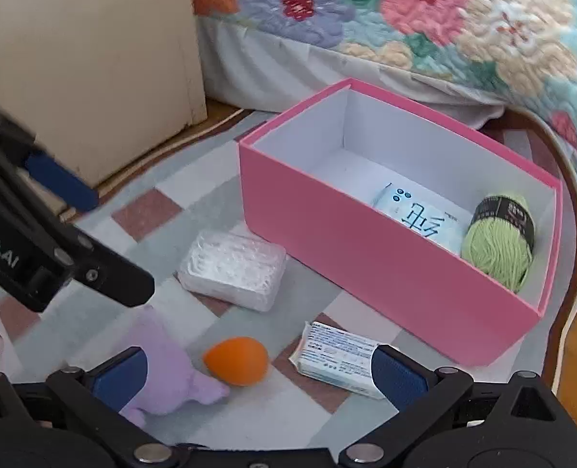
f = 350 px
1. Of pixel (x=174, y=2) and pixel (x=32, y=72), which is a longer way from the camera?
Pixel (x=174, y=2)
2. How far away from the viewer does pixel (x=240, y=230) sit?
15.1 inches
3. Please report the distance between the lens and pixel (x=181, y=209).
15.9 inches
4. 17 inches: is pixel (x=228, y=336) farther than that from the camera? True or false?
False
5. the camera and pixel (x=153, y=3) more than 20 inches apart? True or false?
False
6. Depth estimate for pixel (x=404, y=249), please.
10.0 inches
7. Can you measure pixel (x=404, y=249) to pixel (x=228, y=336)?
6.5 inches
